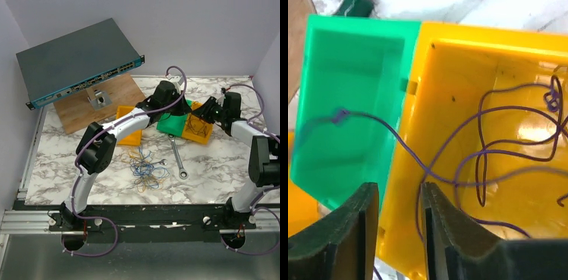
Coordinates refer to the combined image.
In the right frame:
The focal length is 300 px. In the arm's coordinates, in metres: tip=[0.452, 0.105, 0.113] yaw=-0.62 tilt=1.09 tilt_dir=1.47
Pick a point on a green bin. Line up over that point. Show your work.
Green bin: at (349, 110)
Where the gripper would land: (487, 176)
Offset right in the picture ≈ -0.124 m
Offset up in the picture ≈ 0.057 m
Picture right, in the arm's axes = (cos(yaw), sin(yaw)) = (cos(-0.62), sin(-0.62)) = (0.814, -0.581)
Picture up, in the arm's axes = (-sin(yaw), cos(yaw)) = (0.581, 0.814)
Move = offset right * picture right + offset up * picture up = -0.124 * (0.814, -0.581) + 0.057 * (0.581, 0.814) = (-0.068, 0.118) m
Target = tip + move = (0.452, 0.105) + (-0.068, 0.118) = (0.384, 0.223) m
Distance to move = sqrt((-0.068)^2 + 0.118^2) = 0.136 m
Lined up before the move (within 0.02 m)? 0.136 >= 0.02, so no
